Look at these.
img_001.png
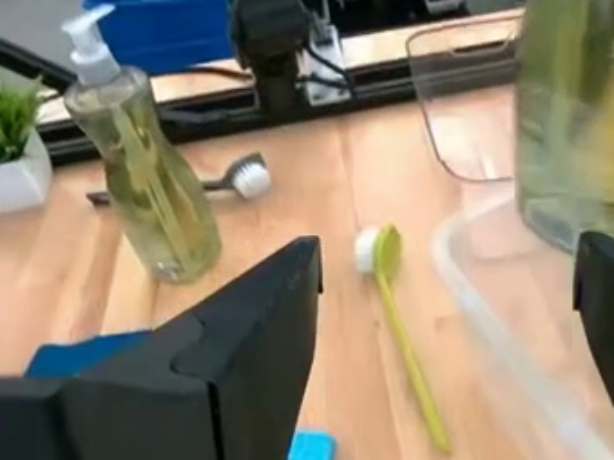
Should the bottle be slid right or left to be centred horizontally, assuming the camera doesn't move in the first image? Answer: right
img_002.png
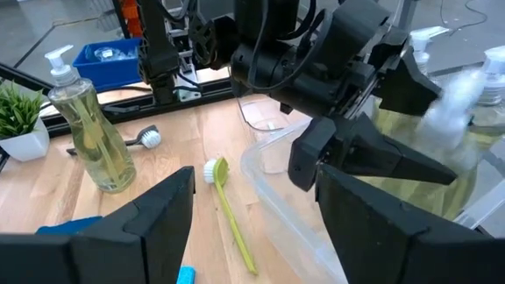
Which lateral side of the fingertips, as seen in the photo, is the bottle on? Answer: left
